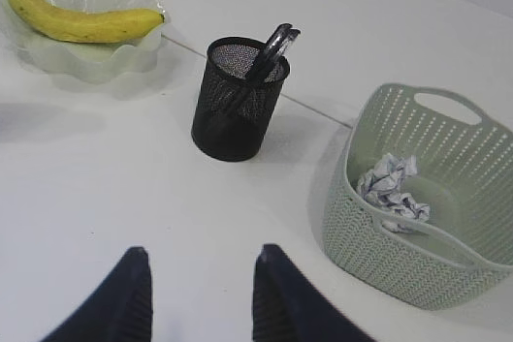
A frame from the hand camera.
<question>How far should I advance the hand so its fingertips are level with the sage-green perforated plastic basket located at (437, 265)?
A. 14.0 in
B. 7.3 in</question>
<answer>B.</answer>
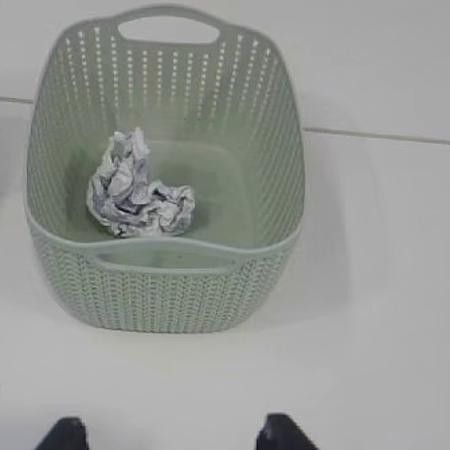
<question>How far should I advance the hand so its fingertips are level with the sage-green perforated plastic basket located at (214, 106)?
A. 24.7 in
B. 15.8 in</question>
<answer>B.</answer>
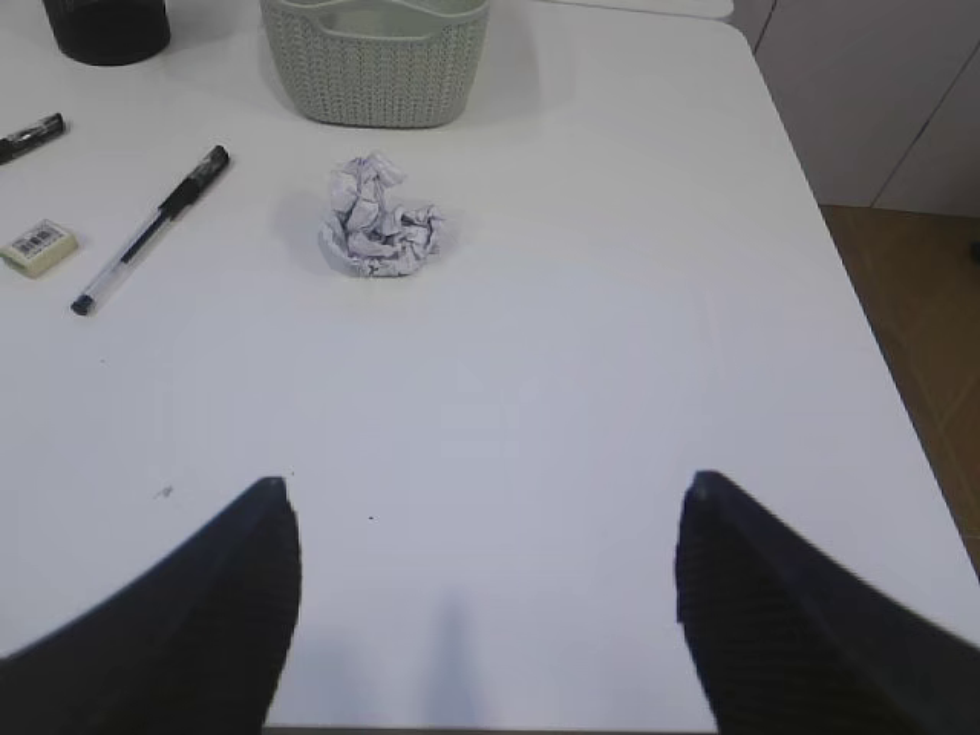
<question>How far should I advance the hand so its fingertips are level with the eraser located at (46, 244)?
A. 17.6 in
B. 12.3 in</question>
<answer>B.</answer>
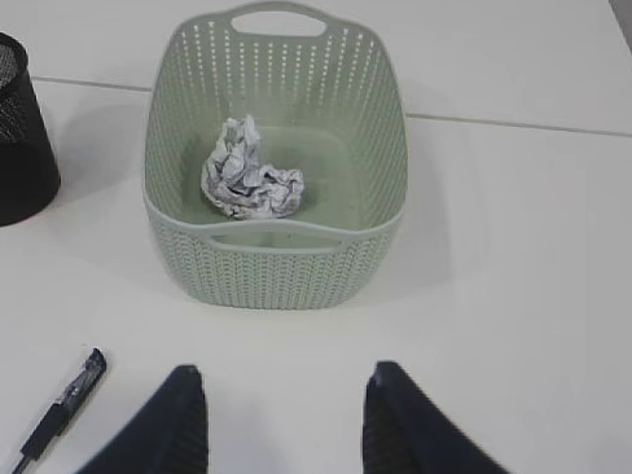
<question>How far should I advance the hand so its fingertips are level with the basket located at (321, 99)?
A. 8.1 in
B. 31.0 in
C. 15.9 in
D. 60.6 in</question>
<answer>C.</answer>
